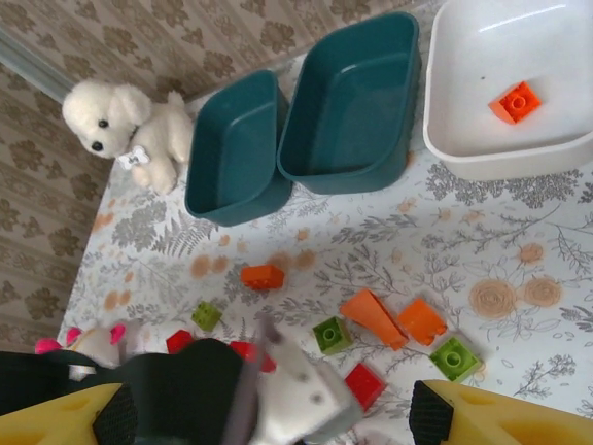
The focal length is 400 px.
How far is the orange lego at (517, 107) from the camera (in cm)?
43.9
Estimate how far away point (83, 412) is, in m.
0.07
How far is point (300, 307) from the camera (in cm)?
50.0
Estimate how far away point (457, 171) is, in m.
0.42
